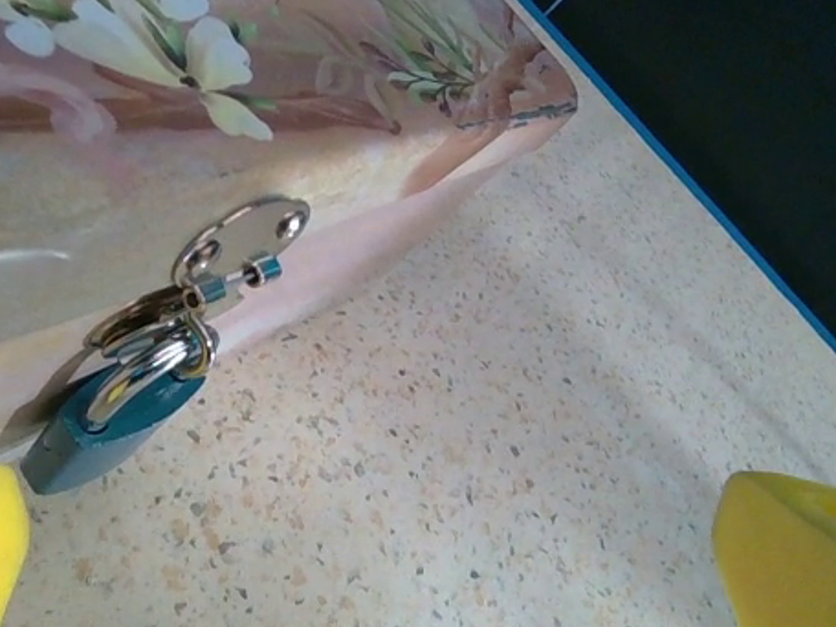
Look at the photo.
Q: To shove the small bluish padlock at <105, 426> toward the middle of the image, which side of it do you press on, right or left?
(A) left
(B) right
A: A
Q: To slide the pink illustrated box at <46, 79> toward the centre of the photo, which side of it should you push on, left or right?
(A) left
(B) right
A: A
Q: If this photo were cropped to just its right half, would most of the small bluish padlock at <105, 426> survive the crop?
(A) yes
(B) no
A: B
